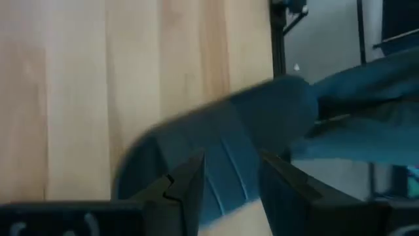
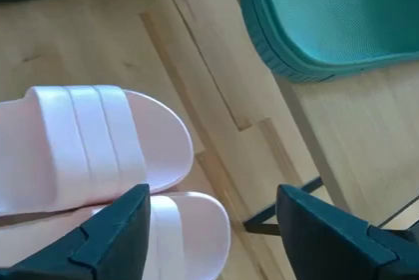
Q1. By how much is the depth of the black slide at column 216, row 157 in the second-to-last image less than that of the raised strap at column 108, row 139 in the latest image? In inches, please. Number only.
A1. 2.3

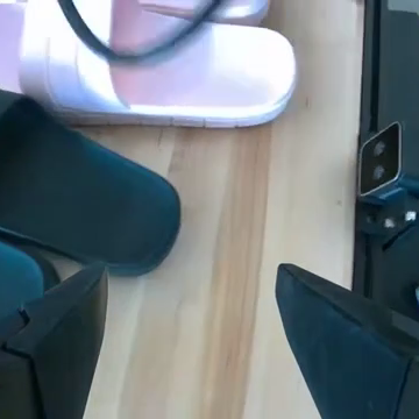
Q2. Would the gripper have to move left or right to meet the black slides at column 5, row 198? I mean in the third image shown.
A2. left

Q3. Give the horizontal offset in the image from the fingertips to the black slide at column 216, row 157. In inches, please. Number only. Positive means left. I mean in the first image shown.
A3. 0.2

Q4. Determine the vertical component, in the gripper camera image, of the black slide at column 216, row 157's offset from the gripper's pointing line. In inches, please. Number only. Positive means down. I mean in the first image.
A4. 1.6

